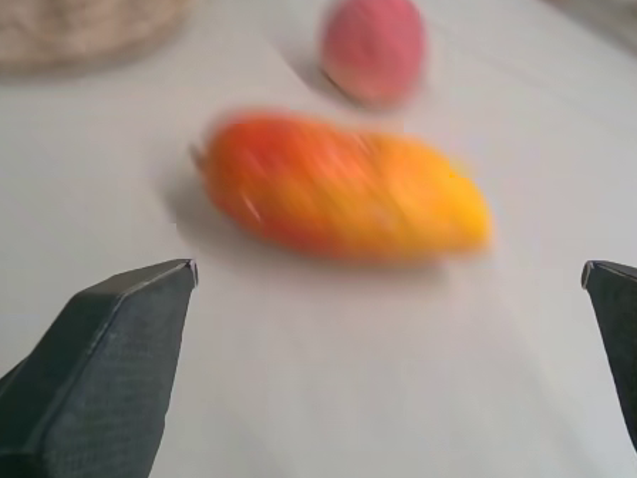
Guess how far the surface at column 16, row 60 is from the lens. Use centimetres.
22.9 cm
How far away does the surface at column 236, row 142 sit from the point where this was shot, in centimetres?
19.7 cm
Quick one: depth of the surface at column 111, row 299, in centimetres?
7.4 cm
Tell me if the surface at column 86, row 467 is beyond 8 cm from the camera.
no
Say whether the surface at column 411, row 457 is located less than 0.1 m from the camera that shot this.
no
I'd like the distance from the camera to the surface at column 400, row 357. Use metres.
0.195 m
